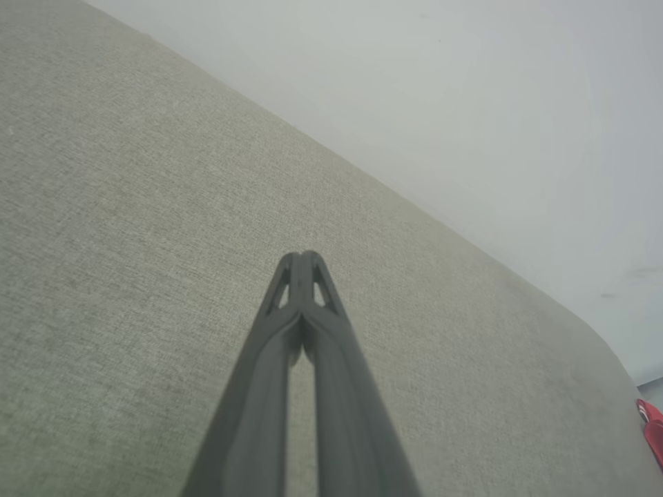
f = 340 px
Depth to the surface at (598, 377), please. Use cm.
46.8 centimetres
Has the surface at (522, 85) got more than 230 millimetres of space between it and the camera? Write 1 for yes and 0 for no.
1
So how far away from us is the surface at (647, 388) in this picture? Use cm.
108.3 centimetres
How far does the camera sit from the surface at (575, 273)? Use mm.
790 millimetres
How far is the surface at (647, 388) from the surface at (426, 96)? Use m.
1.221 metres
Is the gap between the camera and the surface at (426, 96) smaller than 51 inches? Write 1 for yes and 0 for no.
1
